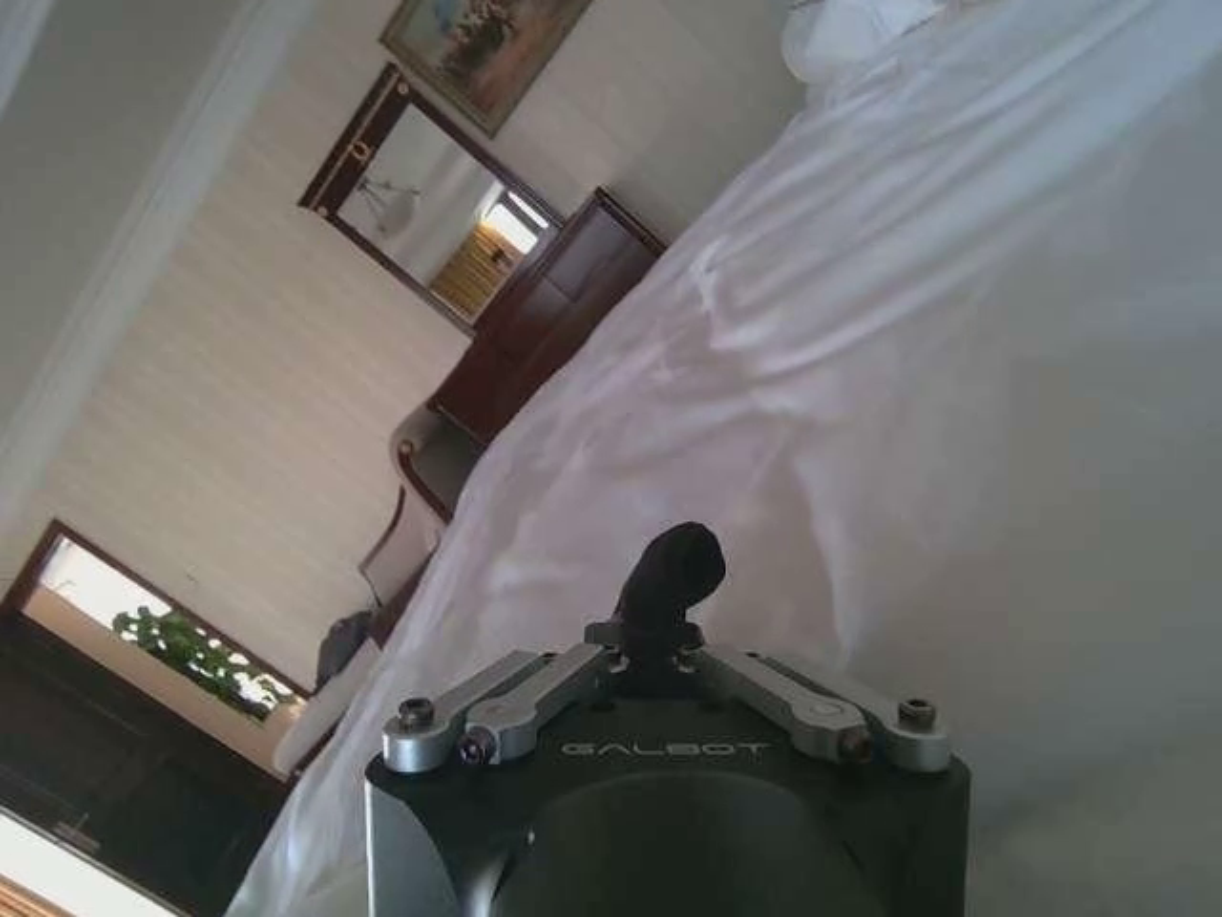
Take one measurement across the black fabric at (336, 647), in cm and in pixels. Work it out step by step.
Actual size ≈ 41.1 cm
Endpoints: (317, 674), (364, 612)
Apparent size = √((364 - 317)² + (674 - 612)²) = 78 px
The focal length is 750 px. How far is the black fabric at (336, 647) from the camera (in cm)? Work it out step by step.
Distance from the camera = focal length · actual size / apparent size = 750 · 41.1 / 78 = 395.2 cm
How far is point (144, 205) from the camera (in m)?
3.389
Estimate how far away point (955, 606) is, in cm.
19.0
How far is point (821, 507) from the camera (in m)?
0.297
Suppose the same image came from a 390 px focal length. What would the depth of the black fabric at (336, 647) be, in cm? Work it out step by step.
Distance from the camera = focal length · actual size / apparent size = 390 · 41.1 / 78 = 205.5 cm
